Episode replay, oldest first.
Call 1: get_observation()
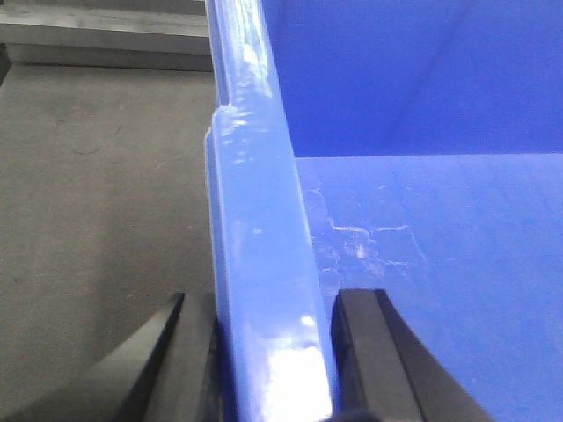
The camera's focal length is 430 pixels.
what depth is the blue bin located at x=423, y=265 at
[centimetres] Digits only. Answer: 30.4
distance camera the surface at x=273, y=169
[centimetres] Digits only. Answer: 11.1
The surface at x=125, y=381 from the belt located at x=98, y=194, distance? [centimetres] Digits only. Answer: 60.6
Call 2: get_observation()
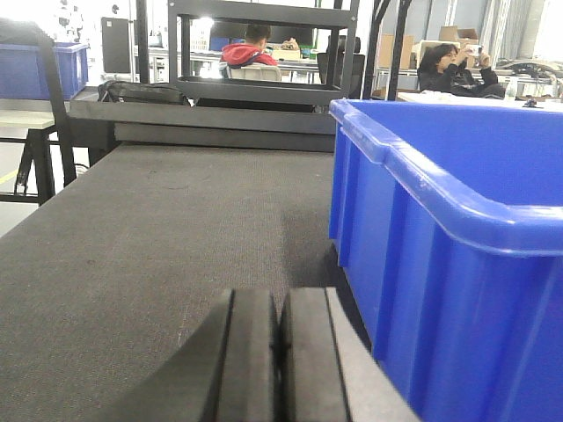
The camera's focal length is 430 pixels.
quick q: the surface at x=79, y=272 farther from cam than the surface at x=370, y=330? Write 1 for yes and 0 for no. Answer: 1
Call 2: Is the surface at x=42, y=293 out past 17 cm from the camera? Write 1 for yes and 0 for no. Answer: 1
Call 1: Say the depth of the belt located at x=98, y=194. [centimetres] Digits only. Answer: 63.1
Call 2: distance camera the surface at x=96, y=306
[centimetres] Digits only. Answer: 39.2
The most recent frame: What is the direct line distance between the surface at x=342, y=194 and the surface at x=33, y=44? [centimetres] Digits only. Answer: 116.0
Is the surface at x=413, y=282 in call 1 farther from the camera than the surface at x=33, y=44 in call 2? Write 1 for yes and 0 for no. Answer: 0
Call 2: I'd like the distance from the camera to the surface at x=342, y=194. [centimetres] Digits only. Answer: 44.3
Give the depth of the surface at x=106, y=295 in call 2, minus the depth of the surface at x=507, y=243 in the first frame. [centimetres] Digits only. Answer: 8.5
